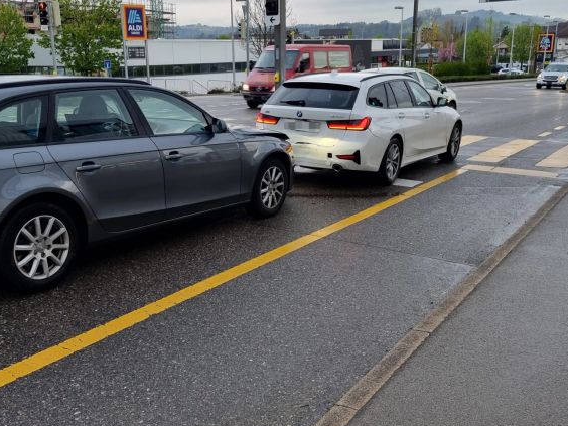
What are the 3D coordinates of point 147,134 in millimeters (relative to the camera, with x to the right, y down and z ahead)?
(-1178, -678, 5423)

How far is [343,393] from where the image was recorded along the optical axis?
3416mm

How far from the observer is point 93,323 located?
420cm

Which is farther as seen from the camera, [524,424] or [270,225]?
[270,225]

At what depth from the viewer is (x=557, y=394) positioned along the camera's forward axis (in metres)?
3.47

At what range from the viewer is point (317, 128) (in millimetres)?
8534

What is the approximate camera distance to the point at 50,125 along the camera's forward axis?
15.5ft

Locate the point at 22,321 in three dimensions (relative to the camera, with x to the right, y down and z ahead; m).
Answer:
(-1.76, 0.73, 4.18)

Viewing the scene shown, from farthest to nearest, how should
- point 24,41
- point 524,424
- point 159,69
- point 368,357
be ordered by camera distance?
point 159,69 > point 24,41 > point 368,357 > point 524,424

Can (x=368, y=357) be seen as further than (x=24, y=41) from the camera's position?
No

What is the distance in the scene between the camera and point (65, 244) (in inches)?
188

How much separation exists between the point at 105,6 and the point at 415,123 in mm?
46569

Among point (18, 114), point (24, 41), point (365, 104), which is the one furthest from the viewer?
point (24, 41)

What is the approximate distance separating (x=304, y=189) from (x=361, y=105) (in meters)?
1.39

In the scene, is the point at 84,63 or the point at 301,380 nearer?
the point at 301,380

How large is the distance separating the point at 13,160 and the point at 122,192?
3.17 feet

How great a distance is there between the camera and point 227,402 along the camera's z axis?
130 inches

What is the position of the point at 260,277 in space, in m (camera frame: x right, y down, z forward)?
(-0.20, 0.53, 5.20)

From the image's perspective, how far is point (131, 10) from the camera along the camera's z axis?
29.3m

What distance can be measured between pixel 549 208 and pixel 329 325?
4652 mm

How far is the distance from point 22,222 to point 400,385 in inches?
110

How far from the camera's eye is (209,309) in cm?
449

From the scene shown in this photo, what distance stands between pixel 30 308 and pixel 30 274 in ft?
0.96
